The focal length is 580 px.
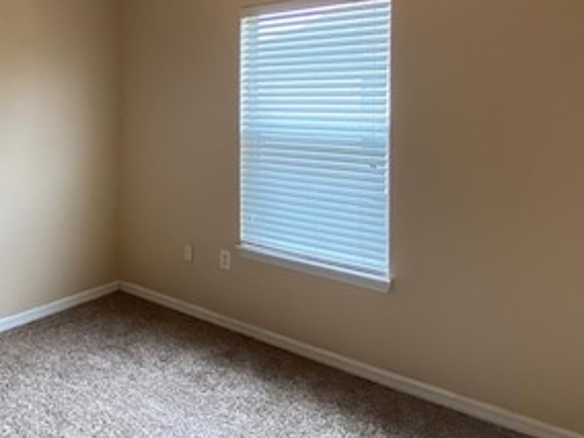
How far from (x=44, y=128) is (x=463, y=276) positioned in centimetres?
252

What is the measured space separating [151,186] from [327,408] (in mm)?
1819

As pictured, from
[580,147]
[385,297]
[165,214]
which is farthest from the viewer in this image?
[165,214]

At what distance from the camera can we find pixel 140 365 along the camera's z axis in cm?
317

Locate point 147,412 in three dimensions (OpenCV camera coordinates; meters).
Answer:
(-0.69, 0.87, 2.75)

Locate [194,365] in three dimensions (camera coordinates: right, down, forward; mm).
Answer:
(-553, 762, 3235)

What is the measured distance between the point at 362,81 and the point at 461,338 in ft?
4.17

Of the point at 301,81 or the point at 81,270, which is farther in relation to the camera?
the point at 81,270

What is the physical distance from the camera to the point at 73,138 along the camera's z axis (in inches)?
144

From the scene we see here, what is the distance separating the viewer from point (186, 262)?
386cm

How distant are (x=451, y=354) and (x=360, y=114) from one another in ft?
3.89

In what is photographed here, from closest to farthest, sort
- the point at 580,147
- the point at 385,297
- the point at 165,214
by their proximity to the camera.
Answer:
the point at 580,147, the point at 385,297, the point at 165,214

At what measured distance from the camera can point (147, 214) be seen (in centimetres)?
398

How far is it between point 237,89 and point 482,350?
180 centimetres

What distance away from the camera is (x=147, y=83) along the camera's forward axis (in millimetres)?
3769

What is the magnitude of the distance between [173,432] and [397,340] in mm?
1181

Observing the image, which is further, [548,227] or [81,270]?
[81,270]

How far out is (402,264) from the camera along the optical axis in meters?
3.05

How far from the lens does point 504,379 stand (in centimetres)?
291

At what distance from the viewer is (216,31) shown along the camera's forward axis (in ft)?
11.1

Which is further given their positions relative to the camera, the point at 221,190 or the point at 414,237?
the point at 221,190

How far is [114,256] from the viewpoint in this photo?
164 inches

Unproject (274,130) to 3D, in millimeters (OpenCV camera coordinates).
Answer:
(-117, -518, 3339)
